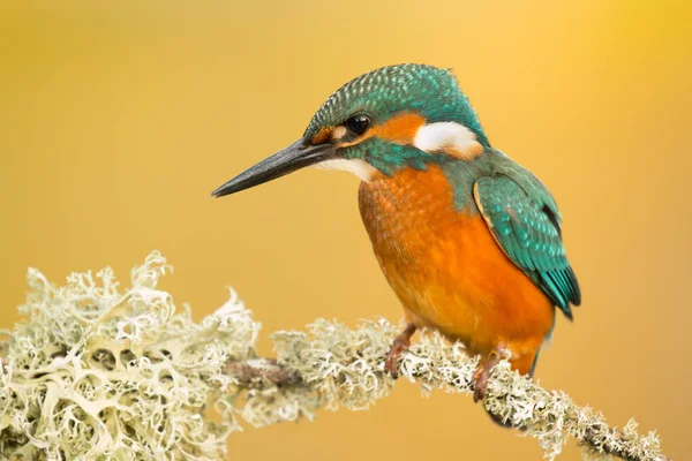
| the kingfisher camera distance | 0.32 m |
